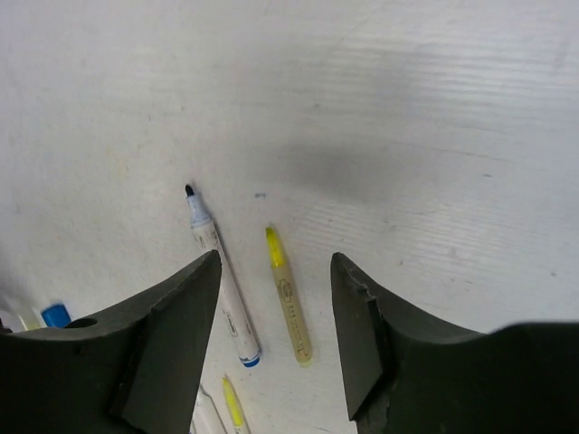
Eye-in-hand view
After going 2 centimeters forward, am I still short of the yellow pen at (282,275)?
yes
